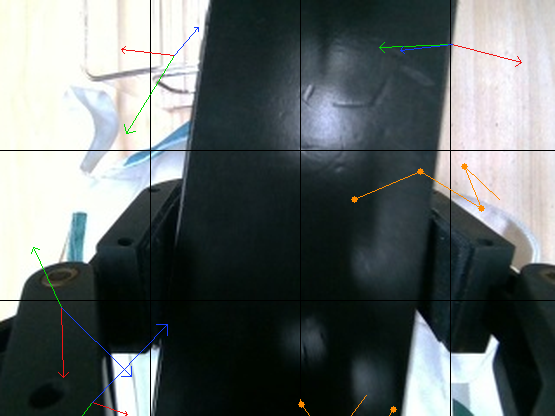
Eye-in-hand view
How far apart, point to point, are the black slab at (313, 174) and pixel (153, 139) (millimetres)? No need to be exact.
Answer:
Approx. 226mm.
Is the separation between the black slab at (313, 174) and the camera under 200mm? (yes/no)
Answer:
Yes.
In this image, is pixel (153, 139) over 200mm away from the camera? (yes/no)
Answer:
Yes.
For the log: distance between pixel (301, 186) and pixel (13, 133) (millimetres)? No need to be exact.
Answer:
Approx. 327mm.
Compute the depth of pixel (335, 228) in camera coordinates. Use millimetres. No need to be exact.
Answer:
Approx. 78mm.
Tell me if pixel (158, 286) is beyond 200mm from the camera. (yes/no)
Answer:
No.
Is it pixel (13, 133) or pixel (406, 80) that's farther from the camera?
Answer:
Pixel (13, 133).
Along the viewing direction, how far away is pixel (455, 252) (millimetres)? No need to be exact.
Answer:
Approx. 80mm.
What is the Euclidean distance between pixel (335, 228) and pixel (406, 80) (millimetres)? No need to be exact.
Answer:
Approx. 33mm.
